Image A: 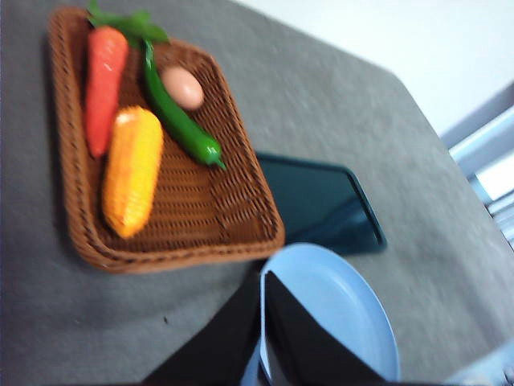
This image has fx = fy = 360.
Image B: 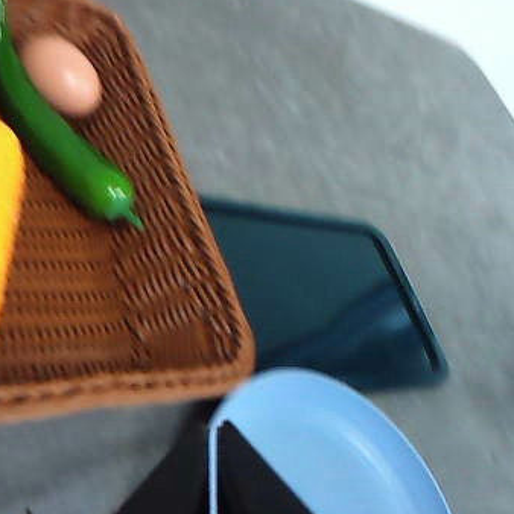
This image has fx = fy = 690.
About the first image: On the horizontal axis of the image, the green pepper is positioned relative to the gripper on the left.
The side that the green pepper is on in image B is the left.
